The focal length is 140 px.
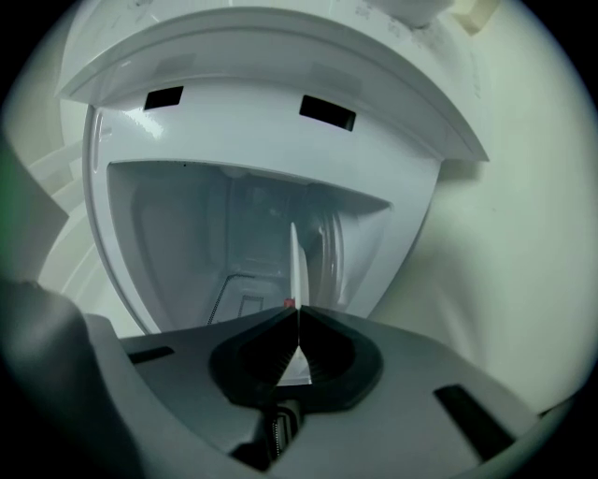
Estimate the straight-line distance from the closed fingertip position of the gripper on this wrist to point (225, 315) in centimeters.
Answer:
26.6

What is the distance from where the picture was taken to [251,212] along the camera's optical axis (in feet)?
1.12

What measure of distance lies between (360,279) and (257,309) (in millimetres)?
314

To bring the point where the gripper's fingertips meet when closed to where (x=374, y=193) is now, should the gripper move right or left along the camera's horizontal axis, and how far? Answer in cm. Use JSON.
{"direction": "right", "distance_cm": 4.6}

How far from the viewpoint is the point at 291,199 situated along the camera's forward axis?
1.088 ft

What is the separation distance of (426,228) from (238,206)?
351mm

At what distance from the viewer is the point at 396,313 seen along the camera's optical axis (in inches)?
3.98

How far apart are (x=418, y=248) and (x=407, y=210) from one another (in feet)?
0.14

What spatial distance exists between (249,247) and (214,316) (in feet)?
0.64

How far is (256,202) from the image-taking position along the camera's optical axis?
33.2 centimetres

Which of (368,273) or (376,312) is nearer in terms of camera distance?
(368,273)

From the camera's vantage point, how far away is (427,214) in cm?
8.6

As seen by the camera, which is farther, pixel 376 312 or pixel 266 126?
pixel 376 312

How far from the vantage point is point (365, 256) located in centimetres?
9.4

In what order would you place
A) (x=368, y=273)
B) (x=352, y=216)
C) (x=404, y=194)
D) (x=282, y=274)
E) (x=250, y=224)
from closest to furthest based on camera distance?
1. (x=404, y=194)
2. (x=368, y=273)
3. (x=352, y=216)
4. (x=250, y=224)
5. (x=282, y=274)

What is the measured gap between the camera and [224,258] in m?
0.36

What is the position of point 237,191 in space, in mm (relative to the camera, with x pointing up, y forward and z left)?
(110, 310, 145)

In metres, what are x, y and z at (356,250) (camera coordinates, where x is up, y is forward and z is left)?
(-0.010, 0.107, -0.046)

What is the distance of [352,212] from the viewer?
0.11m

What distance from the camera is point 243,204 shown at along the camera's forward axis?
32.8 centimetres

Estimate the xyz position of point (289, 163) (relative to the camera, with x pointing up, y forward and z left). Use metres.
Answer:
(0.032, 0.056, 0.004)

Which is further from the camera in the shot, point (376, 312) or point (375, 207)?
point (376, 312)

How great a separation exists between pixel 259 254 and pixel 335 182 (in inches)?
14.20

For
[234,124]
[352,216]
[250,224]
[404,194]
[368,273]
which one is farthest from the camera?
[250,224]

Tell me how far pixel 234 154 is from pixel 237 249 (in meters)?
0.36

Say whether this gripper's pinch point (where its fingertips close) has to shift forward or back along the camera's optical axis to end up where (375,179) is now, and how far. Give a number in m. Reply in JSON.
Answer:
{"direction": "back", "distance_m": 0.044}

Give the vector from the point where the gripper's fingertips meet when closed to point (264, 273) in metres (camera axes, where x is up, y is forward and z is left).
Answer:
(-0.054, 0.298, 0.094)
